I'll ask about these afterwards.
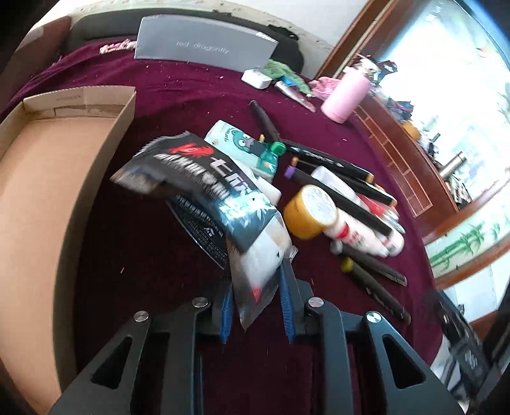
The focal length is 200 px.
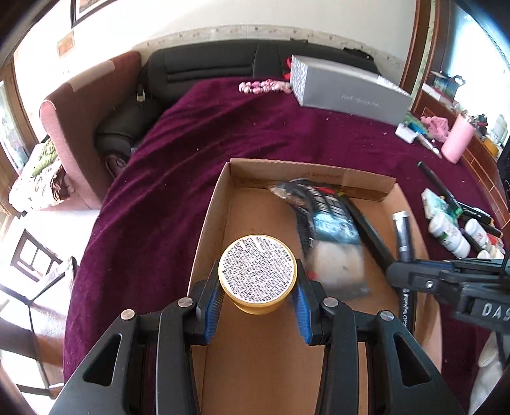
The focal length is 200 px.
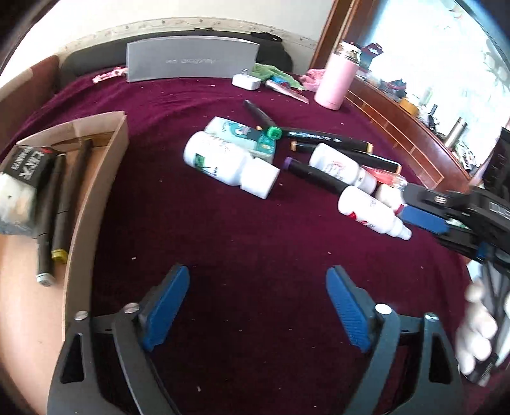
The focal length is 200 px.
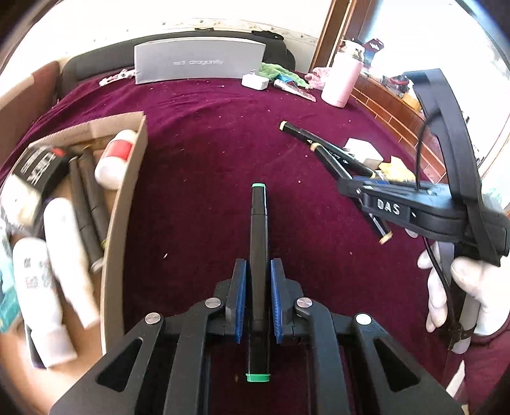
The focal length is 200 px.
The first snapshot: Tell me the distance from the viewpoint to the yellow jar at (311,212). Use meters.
0.153 metres.

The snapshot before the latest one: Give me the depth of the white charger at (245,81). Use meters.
0.327 metres.

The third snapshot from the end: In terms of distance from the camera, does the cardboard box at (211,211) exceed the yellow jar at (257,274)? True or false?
True.

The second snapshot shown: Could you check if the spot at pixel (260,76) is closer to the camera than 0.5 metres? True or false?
False.

